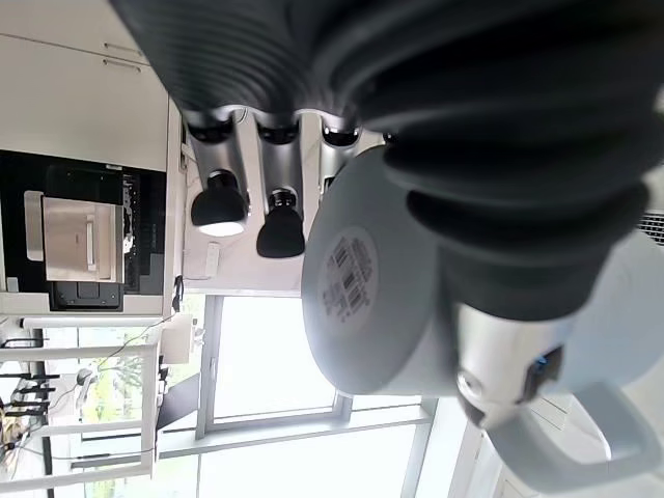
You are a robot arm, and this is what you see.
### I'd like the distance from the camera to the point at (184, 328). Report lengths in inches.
67 inches.

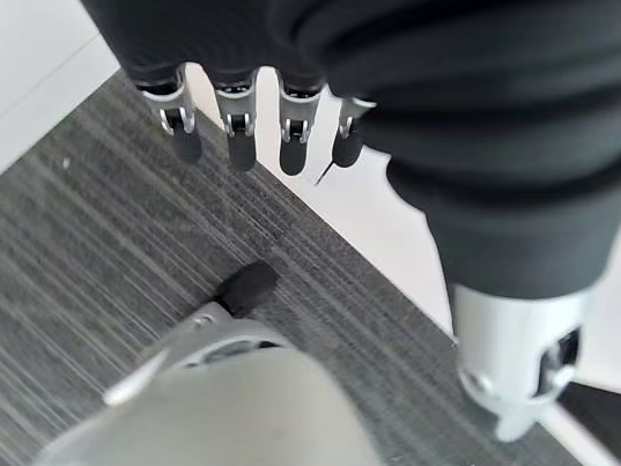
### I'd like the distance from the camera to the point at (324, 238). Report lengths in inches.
25 inches.

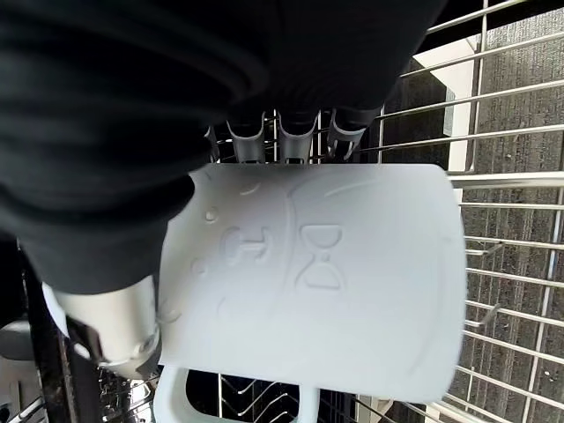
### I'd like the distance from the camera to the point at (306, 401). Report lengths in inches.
5 inches.

